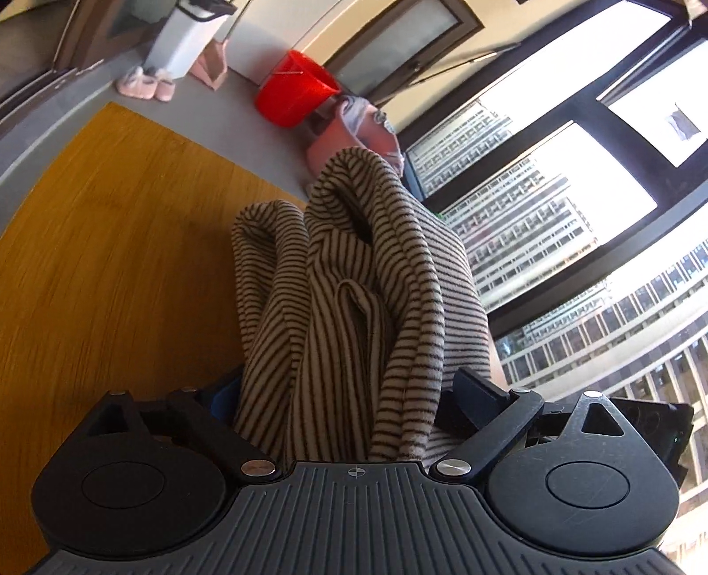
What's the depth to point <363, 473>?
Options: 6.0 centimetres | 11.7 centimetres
6.0 centimetres
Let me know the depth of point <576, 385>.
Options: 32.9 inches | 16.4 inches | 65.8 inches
32.9 inches
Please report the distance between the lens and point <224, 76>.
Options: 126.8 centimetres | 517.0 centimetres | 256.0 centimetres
126.8 centimetres
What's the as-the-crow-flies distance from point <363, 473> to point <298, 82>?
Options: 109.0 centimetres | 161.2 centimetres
161.2 centimetres
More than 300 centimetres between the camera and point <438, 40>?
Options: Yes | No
No
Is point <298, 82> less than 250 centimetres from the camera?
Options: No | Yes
Yes
